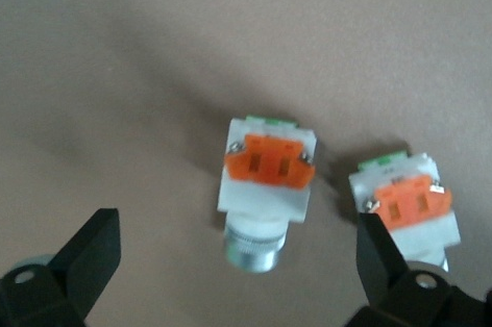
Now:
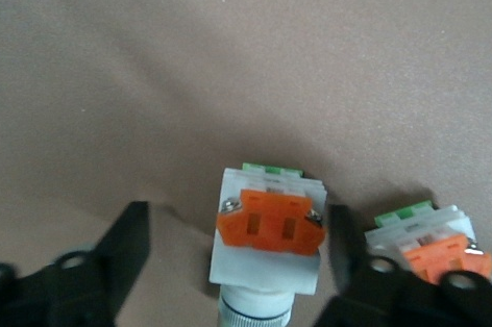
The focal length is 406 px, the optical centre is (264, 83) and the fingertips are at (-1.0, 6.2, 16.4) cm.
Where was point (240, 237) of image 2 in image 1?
[244, 173]
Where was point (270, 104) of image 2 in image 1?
[270, 66]
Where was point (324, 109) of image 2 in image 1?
[317, 71]
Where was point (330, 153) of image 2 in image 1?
[321, 109]
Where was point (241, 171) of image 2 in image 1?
[245, 121]
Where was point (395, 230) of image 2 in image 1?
[374, 174]
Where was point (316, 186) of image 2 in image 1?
[308, 135]
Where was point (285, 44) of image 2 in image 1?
[284, 14]
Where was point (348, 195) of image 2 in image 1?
[335, 144]
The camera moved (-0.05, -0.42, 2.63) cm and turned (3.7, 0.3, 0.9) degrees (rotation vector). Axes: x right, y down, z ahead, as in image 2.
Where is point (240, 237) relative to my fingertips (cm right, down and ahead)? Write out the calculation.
Match in image 1: (244, 173)
Lens distortion: small
Corrected for the turn = (244, 173) rotated by (-3.7, -0.3, -0.9) degrees = (243, 201)
Disparity in y = 201 - 237 = -36 px
Pixels from centre = 201 - 83 = 118 px
Depth = (focal length * move down - pixels from centre * move ahead) / disparity = (406 * (-0.42) - 118 * 2.63) / (-36) = (-170.52 - 310.34) / (-36) = -480.86 / (-36) = 13.4 cm
Right of the camera = (x - centre x) * depth / focal length = (240 - 264) * 13.4 / 406 = -0.8 cm
Down from the camera = (y - centre y) * depth / focal length = (237 - 83) * 13.4 / 406 = 5.1 cm
From the fingertips = (right, down, depth) - fingertips = (-0.8, 5.1, 13.4) - (-1.0, 6.2, 16.4) = (0.2, -1.1, -3.0) cm
If I closed now, would that point be between the fingertips? maybe
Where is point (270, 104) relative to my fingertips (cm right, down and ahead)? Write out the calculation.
Match in image 1: (270, 66)
Lens distortion: small
Corrected for the turn = (270, 66) rotated by (-3.7, -0.3, -0.9) degrees = (268, 92)
Disparity in y = 92 - 104 = -12 px
Pixels from centre = 92 - 83 = 9 px
Depth = (focal length * move down - pixels from centre * move ahead) / disparity = (406 * (-0.42) - 9 * 2.63) / (-12) = (-170.52 - 23.67) / (-12) = -194.19 / (-12) = 16.2 cm
Right of the camera = (x - centre x) * depth / focal length = (270 - 264) * 16.2 / 406 = 0.2 cm
Down from the camera = (y - centre y) * depth / focal length = (104 - 83) * 16.2 / 406 = 0.8 cm
From the fingertips = (right, down, depth) - fingertips = (0.2, 0.8, 16.2) - (-1.0, 6.2, 16.4) = (1.2, -5.4, -0.2) cm
If I closed now, would that point be between the fingertips? no
